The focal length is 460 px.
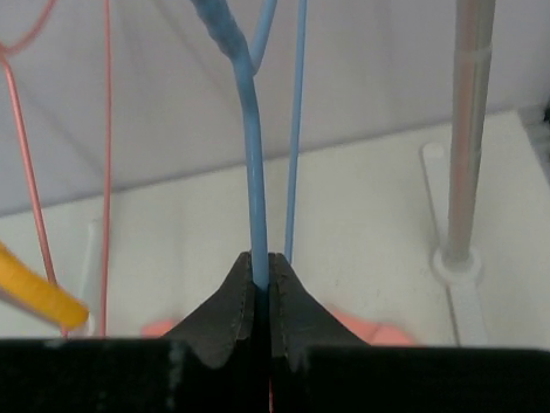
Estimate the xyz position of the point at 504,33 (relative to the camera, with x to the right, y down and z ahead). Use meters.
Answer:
(0.286, -0.214, 0.582)

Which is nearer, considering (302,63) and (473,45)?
(473,45)

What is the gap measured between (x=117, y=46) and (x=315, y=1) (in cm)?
23.5

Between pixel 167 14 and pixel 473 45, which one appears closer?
pixel 473 45

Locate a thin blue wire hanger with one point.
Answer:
[253, 126]

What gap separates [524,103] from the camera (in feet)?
2.272

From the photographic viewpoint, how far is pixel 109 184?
74.9 cm

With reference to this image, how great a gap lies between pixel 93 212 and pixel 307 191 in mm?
392

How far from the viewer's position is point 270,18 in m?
0.529

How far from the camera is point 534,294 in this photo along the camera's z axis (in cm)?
57.2

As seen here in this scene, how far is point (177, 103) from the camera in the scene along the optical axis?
62.9 centimetres

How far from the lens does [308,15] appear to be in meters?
0.532

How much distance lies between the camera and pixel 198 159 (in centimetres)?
72.6

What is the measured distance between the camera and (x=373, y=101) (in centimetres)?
64.4

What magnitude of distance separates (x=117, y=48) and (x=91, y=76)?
0.191ft

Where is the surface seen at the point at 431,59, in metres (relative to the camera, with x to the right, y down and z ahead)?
(0.197, -0.184, 0.590)

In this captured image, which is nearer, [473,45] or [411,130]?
[473,45]

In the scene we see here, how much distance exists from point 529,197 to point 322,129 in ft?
0.999
